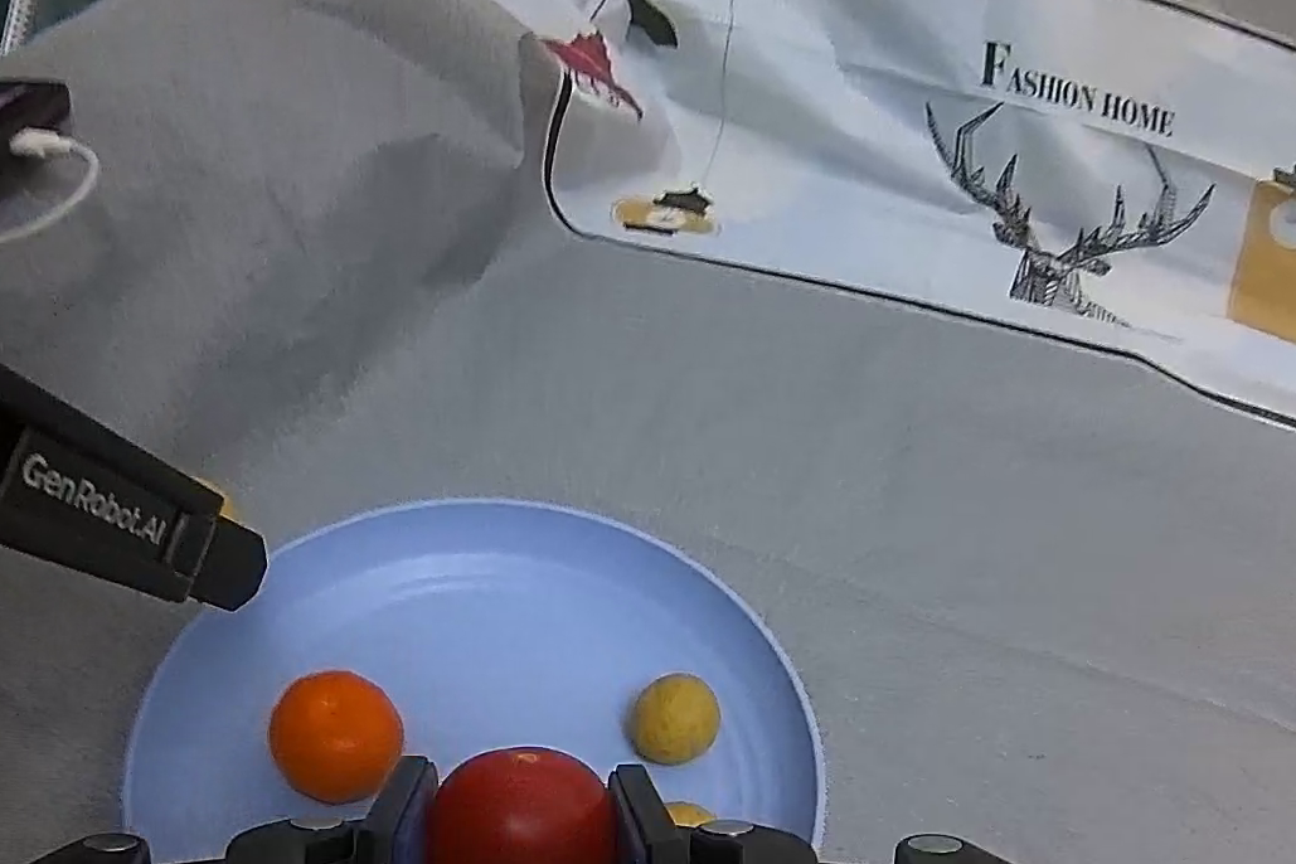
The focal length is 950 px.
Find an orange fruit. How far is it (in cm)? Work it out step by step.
Location: (333, 732)
Edge pixels: (300, 790), (369, 681)
Size in the image = √((369 - 300)² + (790 - 681)²) = 129 px
Actual size ≈ 3.7 cm
Depth = focal length × actual size / size in the image = 950 × 3.7 / 129 = 27.2 cm
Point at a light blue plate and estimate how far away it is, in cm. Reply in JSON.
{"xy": [508, 624], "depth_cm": 30.9}
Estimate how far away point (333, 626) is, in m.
0.30
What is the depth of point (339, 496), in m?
0.35
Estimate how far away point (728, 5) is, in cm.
50.0
